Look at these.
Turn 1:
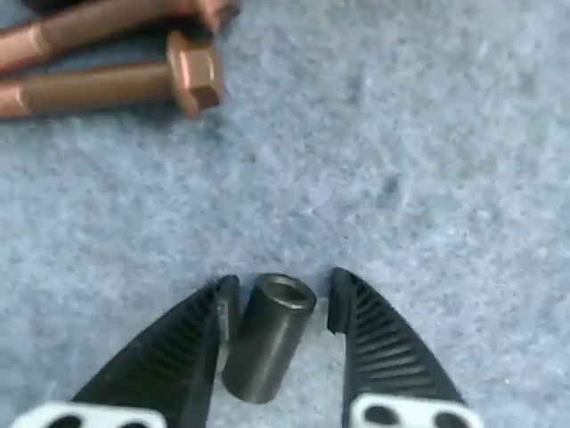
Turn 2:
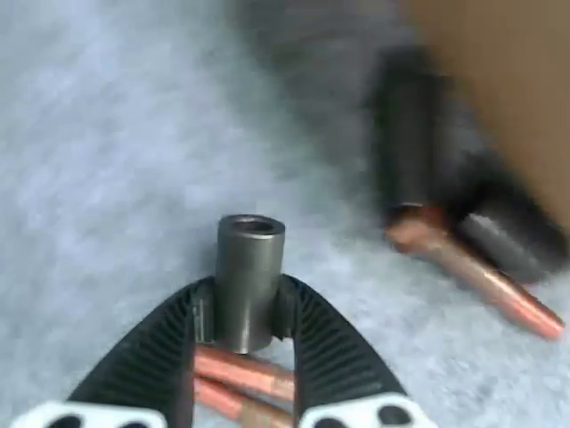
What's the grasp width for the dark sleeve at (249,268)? The dark sleeve at (249,268) measures 0.7 inches across.
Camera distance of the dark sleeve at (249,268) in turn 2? From where the picture was taken, the dark sleeve at (249,268) in turn 2 is about 4.3 inches away.
